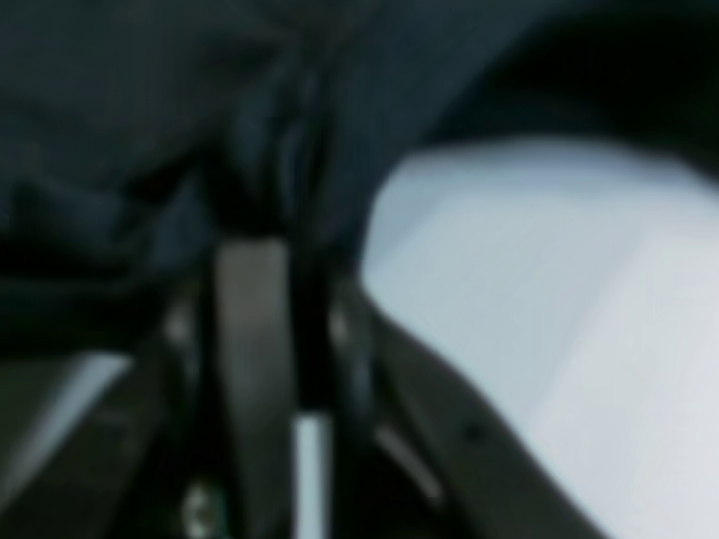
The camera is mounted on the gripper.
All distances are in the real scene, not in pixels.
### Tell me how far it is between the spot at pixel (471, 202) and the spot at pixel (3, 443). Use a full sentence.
Going straight from the spot at pixel (471, 202) to the spot at pixel (3, 443) covers 14.1 cm.

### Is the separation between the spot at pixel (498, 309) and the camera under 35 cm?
Yes.

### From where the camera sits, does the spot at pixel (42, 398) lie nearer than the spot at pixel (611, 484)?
No.

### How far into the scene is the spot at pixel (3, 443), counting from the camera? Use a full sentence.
Measured from the camera, the spot at pixel (3, 443) is 21.3 cm away.

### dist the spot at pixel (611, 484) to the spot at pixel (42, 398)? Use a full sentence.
From the spot at pixel (611, 484) to the spot at pixel (42, 398) it is 14.8 cm.

